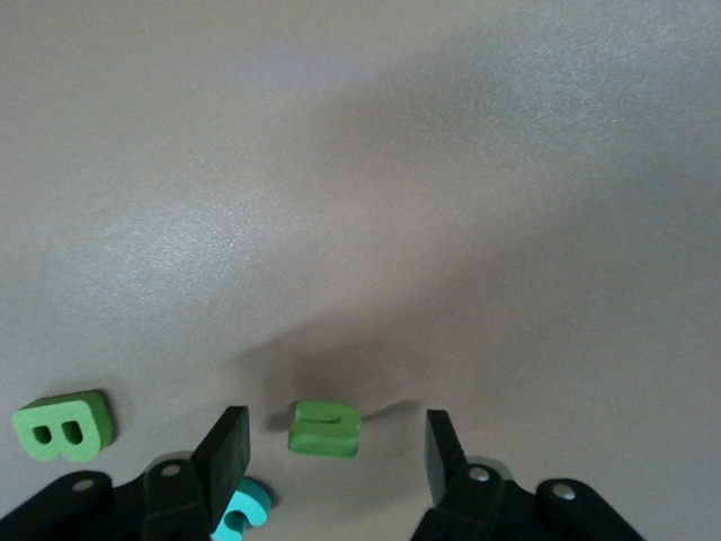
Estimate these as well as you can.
> Estimate the camera's range to point [660, 498]. Tell me briefly.
The camera is separated from point [660, 498] by 0.174 m.
> How far is the small green letter at pixel [325, 428] from me, looking through this camera? Tell me briefly.
Measured from the camera, the small green letter at pixel [325, 428] is 0.153 m away.
> Say the depth of point [114, 521]. Tell me briefly.
The camera sees point [114, 521] at a depth of 0.105 m.
> How far does the camera sit from point [436, 239]? Tell me briefly.
Looking through the camera, point [436, 239] is about 0.155 m away.
> When you look at this photo, can you tell me which of the two, point [132, 114] or point [412, 440], is positioned farther away from the camera that took it? Tell me briefly.
As for point [132, 114] and point [412, 440], the farther away is point [412, 440].
> Give the depth of point [694, 351] relative to the camera. Tell me briefly.
From the lens, point [694, 351] is about 0.162 m away.
